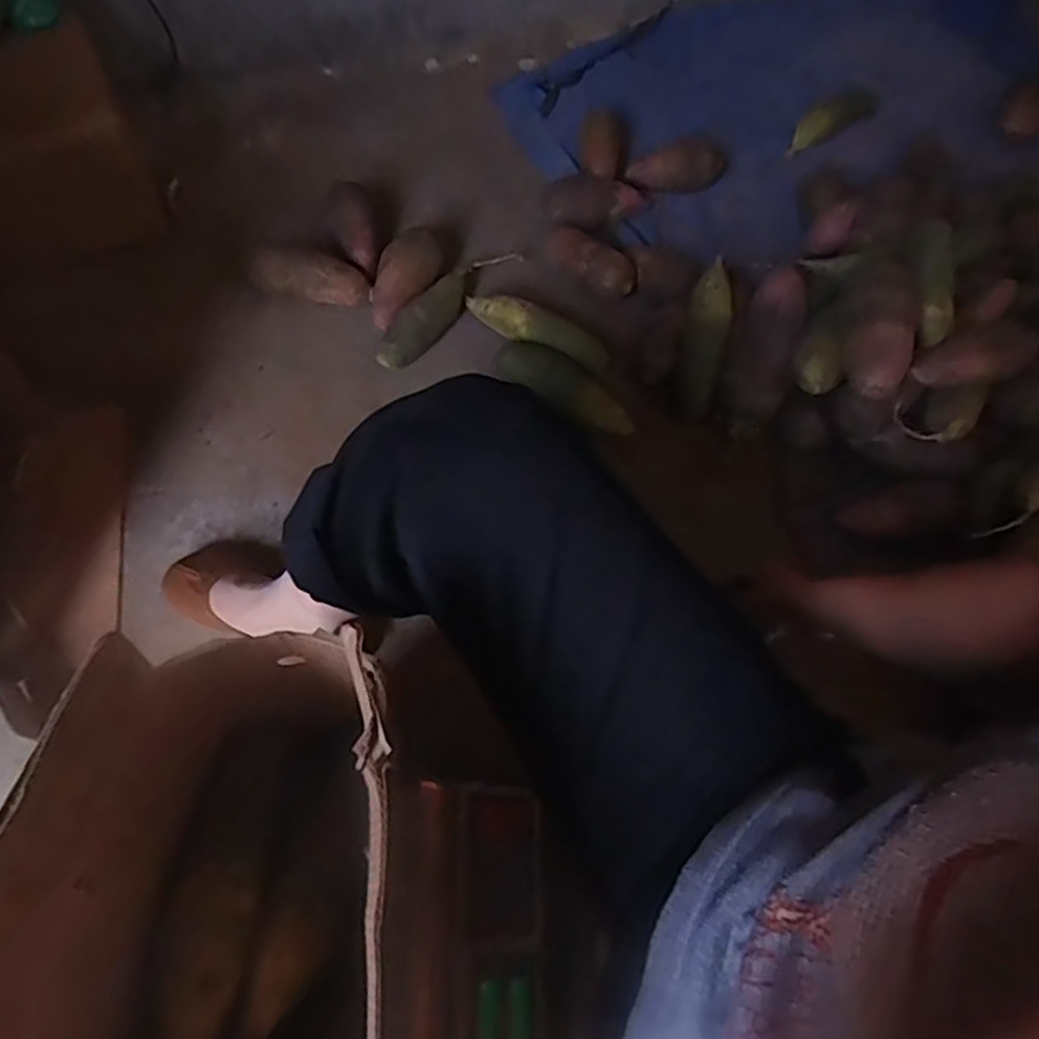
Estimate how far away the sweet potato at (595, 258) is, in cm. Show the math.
Opposite edges: (544, 235), (635, 288)
True span ≈ 15.3 cm
Span in the image = √((635 - 544)² + (288 - 235)²) = 105 px
Focal length ≈ 690 px
Distance from the camera = focal length · true span / span in the image = 690 · 15.3 / 105 = 100.5 cm
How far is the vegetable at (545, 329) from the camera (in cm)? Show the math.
Opposite edges: (466, 300), (607, 354)
True span ≈ 20.8 cm
Span in the image = √((607 - 466)² + (354 - 300)²) = 151 px
Distance from the camera = focal length · true span / span in the image = 690 · 20.8 / 151 = 95.0 cm
